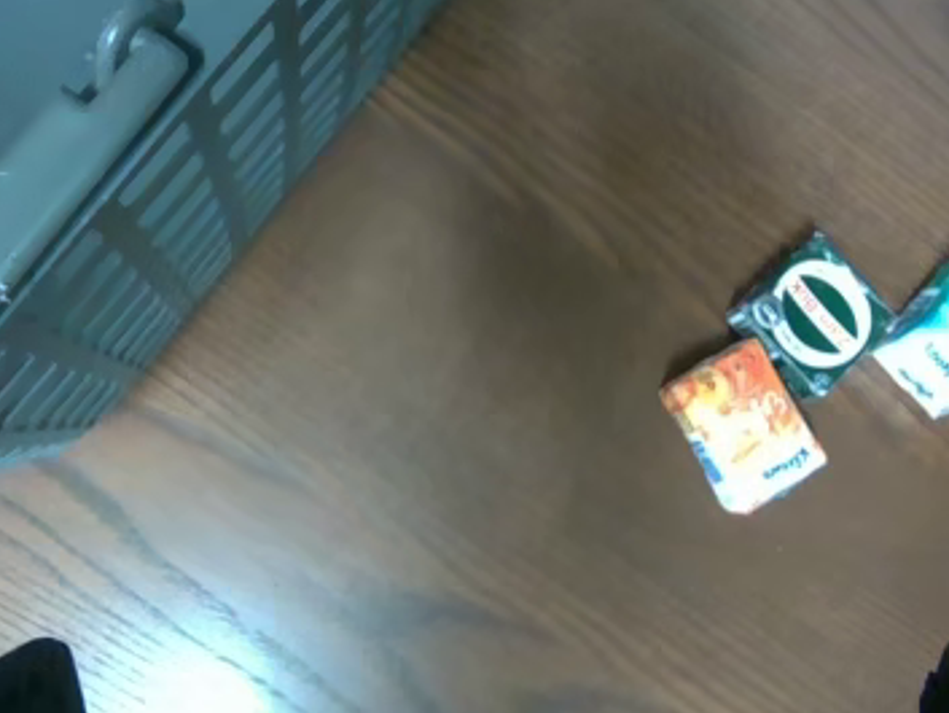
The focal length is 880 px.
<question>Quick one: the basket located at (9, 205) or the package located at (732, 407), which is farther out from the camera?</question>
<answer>package</answer>
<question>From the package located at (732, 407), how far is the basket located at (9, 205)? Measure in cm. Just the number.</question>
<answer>33</answer>
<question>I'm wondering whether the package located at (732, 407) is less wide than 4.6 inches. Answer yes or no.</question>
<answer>Yes</answer>
